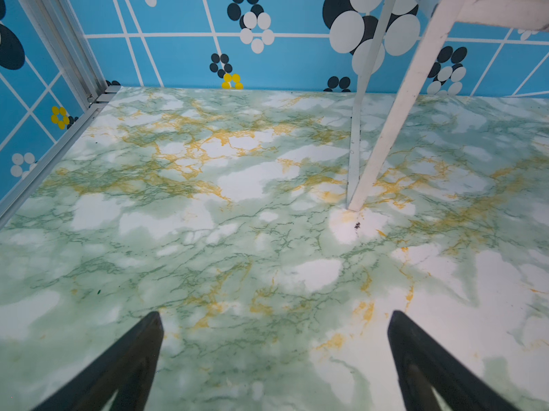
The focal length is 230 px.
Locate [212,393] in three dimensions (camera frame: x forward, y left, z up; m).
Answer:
(0.146, 0.037, -0.105)

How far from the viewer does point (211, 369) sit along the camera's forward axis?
0.153 m

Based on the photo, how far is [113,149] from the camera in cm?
27.1

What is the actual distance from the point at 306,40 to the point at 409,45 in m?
0.169

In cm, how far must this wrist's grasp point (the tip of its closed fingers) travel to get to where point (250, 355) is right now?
7.8

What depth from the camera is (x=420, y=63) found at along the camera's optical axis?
0.124m

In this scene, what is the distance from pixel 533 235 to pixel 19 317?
0.431m

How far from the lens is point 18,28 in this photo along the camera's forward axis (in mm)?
281

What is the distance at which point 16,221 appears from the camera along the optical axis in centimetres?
21.0

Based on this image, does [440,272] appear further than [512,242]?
No

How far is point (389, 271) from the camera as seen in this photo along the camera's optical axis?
0.196m

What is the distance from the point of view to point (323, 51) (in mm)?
371

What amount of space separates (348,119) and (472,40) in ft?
0.869

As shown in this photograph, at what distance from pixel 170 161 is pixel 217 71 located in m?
0.213

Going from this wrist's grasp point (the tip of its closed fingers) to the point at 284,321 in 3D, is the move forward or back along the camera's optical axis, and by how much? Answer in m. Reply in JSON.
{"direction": "forward", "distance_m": 0.073}

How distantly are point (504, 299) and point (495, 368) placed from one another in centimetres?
5.4

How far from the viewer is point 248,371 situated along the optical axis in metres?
0.153

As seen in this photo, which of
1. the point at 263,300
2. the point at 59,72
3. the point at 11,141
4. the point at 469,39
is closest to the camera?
the point at 263,300

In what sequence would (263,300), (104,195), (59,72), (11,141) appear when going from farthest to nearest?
(59,72), (11,141), (104,195), (263,300)

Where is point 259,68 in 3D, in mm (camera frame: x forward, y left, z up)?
(387, 26, 224)

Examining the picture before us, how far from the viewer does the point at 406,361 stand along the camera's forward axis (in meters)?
0.085

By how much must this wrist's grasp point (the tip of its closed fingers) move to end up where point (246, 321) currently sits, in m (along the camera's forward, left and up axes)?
(0.072, 0.019, -0.032)

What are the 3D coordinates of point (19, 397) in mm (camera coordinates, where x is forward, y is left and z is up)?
(141, 148, -103)

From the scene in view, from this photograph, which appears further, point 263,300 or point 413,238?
point 413,238

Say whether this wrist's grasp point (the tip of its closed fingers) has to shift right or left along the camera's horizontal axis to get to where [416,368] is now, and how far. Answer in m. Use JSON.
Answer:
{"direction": "right", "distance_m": 0.048}

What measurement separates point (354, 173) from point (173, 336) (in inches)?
8.80

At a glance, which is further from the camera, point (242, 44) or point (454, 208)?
point (242, 44)
